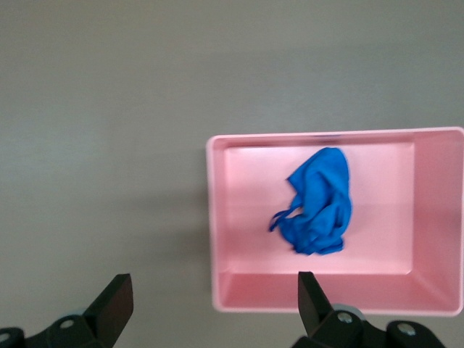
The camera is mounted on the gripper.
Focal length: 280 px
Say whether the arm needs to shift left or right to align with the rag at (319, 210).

right

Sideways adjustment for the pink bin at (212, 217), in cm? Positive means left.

+1.6

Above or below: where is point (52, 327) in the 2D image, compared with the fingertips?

below

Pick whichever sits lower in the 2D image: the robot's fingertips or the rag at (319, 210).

the robot's fingertips

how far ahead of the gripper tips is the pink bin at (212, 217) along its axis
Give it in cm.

21.5

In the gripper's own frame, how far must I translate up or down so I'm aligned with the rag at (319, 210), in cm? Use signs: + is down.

+2.3

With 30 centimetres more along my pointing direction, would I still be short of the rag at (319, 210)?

no

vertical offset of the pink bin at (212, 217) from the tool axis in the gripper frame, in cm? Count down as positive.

+2.3

